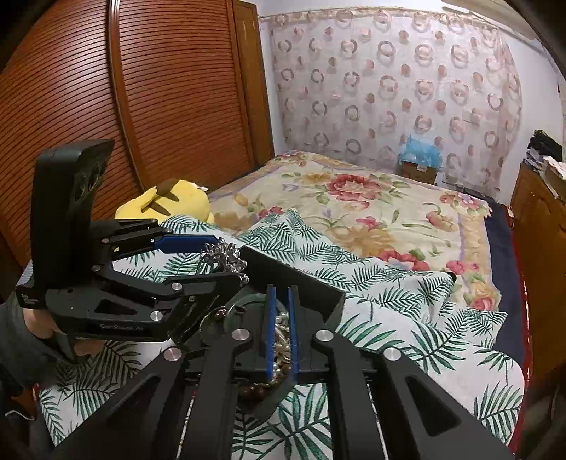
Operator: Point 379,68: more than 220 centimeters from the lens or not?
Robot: no
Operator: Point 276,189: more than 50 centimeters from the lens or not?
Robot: yes
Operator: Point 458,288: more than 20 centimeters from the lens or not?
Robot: yes
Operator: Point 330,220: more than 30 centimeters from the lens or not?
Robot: yes
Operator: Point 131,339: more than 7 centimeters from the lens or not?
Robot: yes
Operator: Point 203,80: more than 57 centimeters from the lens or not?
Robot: yes
